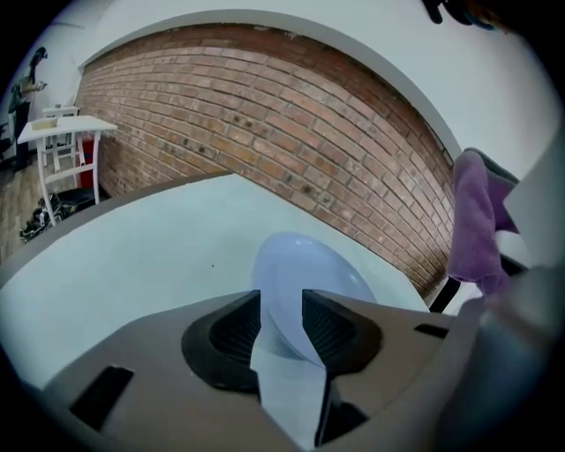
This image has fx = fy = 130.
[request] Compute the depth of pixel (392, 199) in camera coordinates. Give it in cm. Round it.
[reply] 51
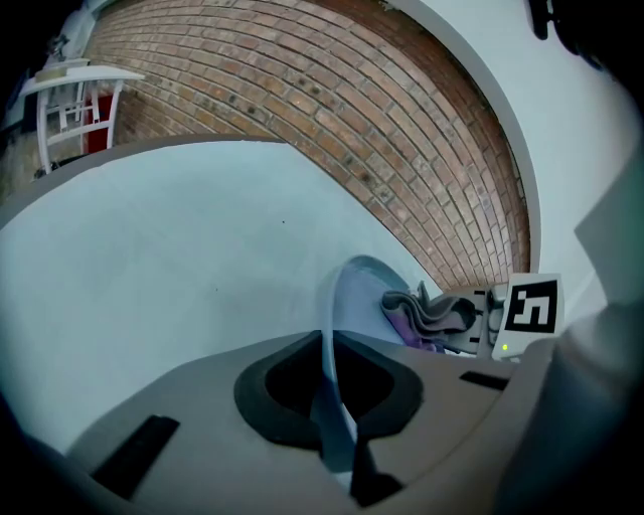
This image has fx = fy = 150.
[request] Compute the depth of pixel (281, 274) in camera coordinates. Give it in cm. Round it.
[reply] 13
